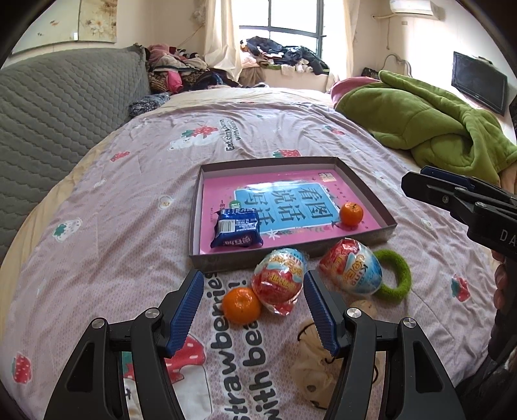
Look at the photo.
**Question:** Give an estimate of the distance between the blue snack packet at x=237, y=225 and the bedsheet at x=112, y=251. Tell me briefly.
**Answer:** I get 20 centimeters.

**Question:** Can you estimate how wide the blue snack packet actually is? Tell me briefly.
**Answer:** It measures about 6 centimeters.

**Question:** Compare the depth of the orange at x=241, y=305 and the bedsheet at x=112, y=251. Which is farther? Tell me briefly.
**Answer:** Looks like the bedsheet.

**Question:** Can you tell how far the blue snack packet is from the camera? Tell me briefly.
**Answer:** Roughly 26 centimeters from the viewpoint.

